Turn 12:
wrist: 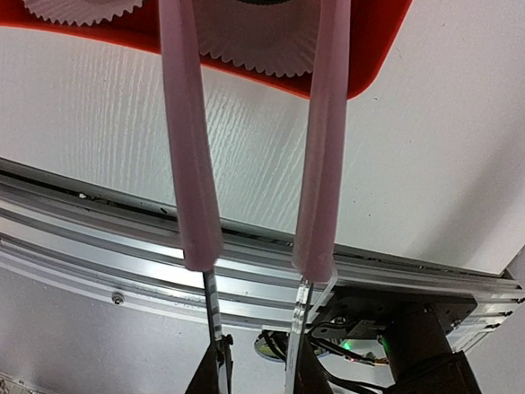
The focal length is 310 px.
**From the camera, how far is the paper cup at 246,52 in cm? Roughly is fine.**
14

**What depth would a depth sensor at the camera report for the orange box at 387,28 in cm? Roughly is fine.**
10

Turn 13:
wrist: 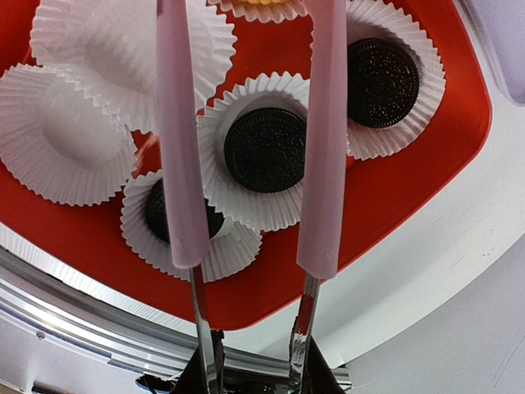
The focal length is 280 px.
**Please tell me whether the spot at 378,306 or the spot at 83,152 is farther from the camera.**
spot at 378,306

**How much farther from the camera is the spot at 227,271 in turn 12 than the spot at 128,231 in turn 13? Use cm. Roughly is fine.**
9

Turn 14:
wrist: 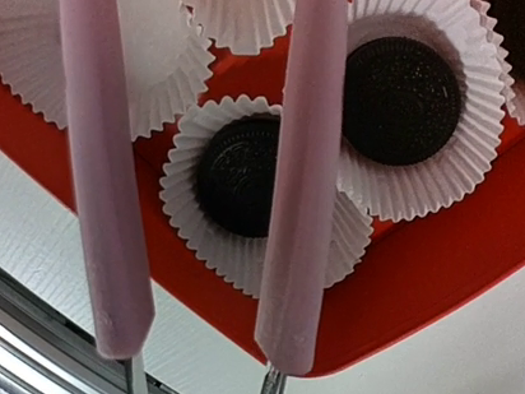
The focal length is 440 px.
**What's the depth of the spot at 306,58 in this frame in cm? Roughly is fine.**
7

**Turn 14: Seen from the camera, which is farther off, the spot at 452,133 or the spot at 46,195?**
spot at 46,195

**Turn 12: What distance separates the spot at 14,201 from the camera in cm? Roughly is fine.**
19

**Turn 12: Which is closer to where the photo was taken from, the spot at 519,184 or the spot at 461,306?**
spot at 519,184

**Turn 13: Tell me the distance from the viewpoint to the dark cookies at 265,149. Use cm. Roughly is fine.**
14

